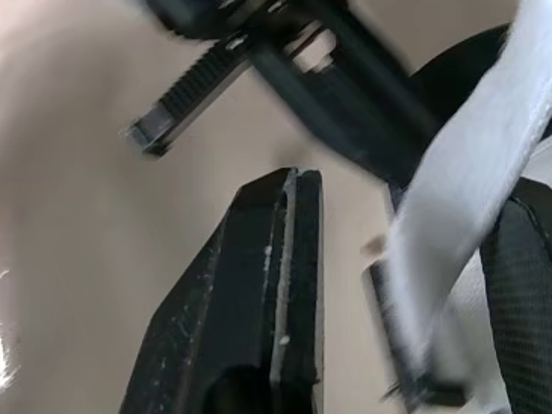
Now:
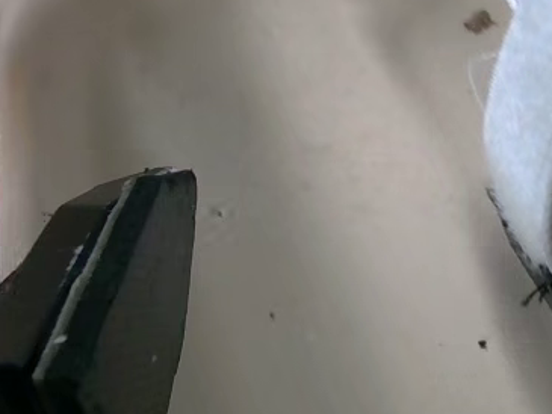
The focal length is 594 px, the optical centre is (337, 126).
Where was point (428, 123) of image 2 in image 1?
[340, 328]
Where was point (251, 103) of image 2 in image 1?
hidden
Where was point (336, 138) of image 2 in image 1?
hidden
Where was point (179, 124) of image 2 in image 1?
[140, 281]
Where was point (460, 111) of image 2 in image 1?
[364, 323]
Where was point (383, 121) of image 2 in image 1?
hidden
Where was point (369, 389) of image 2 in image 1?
out of view
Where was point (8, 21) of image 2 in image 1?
out of view
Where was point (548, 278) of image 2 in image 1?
on the gripper
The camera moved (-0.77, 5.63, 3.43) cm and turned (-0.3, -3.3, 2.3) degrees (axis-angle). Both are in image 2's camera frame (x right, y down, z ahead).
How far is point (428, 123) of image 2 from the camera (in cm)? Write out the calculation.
Match in image 1: (340, 328)
Lens distortion: small
Without the rotation = (340, 328) rotated by (0.3, 3.3, -2.3) degrees = (382, 324)
Shift in y = 324 - 123 = 201 px
Pixels from centre = 324 - 126 = 198 px
Depth = (focal length · move down - pixels from centre · move ahead) / shift = (594 · 5.63 - 198 · 3.43) / 201 = (3344.22 - 679.14) / 201 = 2665.08 / 201 = 13.3 cm
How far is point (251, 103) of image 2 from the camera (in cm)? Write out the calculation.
Match in image 1: hidden, so can't triangulate
Estimated depth ≈ 16.4 cm
